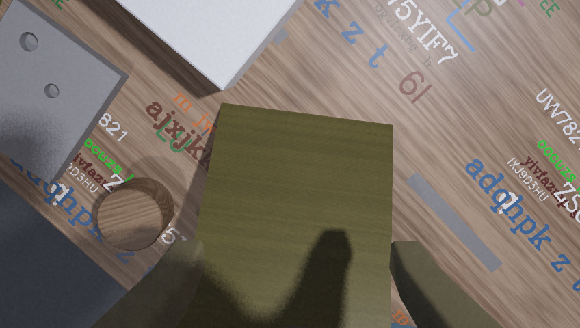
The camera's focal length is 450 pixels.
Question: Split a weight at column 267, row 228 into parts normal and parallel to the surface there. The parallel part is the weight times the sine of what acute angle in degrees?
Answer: 37

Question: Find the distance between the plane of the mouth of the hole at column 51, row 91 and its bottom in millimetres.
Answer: 4

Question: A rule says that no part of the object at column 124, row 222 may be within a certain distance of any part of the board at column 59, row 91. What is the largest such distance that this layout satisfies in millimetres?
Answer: 26

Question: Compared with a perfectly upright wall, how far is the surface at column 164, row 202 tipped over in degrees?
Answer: 0

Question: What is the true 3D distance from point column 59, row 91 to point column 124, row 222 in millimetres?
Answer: 65

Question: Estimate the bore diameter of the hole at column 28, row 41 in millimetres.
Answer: 8

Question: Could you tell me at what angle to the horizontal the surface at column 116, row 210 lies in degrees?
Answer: 0

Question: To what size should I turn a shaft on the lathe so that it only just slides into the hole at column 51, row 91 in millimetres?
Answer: 7

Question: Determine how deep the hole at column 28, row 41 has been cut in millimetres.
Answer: 5

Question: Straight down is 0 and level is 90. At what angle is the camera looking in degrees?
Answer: 12

